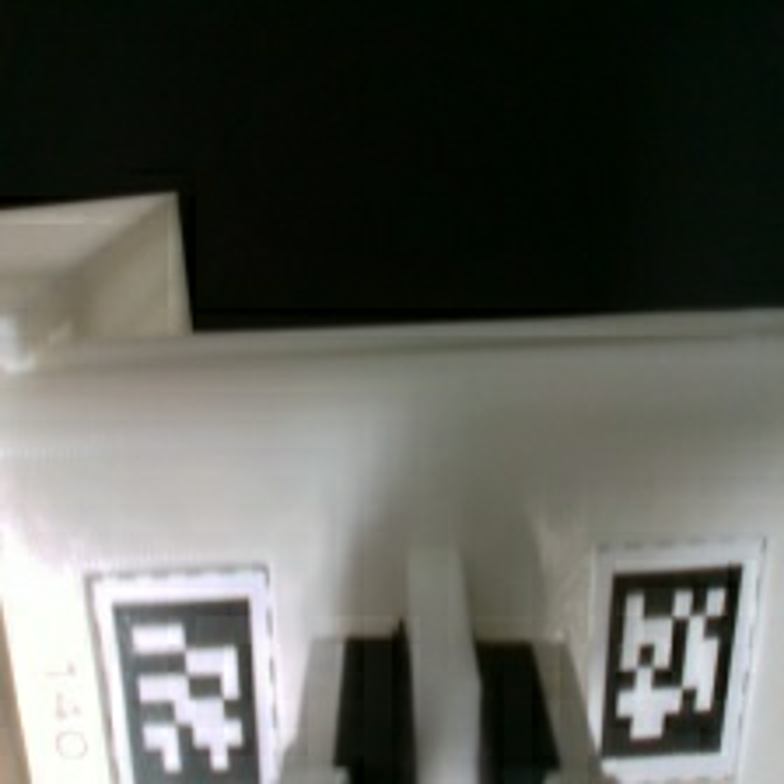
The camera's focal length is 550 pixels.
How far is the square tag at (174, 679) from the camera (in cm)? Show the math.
Real size ≈ 2.5 cm
Endpoints: (106, 682), (270, 675)
Size in the image = √((270 - 106)² + (682 - 675)²) = 164 px
Distance from the camera = focal length · real size / size in the image = 550 · 2.5 / 164 = 8.4 cm
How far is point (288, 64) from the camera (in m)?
0.124
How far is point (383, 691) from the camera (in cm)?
7.6
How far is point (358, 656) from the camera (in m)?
0.080
